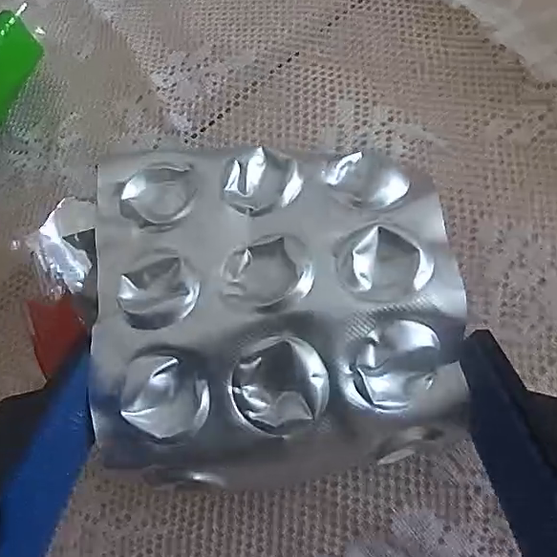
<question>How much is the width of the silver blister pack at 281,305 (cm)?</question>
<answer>6.9 centimeters</answer>
